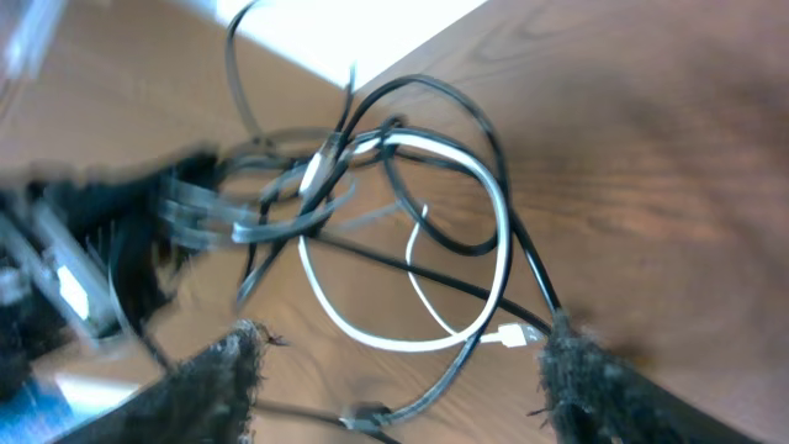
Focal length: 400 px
1. What direction, left or right, puts the gripper in line with the white plug at x=515, y=334?
Right
2. What's the distance from my viewpoint to the white plug at x=515, y=334 (mm)?
325 millimetres
